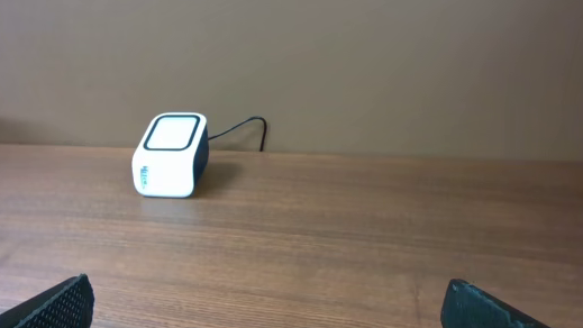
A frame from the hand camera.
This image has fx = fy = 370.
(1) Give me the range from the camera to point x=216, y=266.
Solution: 378 millimetres
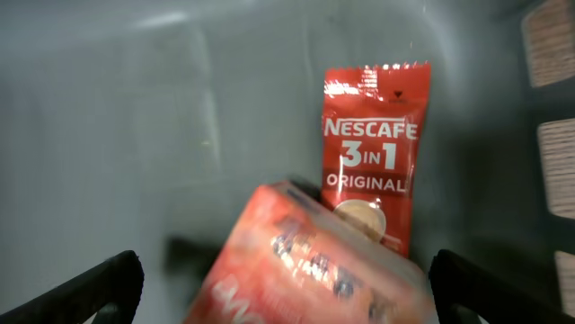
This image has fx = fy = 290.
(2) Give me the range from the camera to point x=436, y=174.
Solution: 106 millimetres
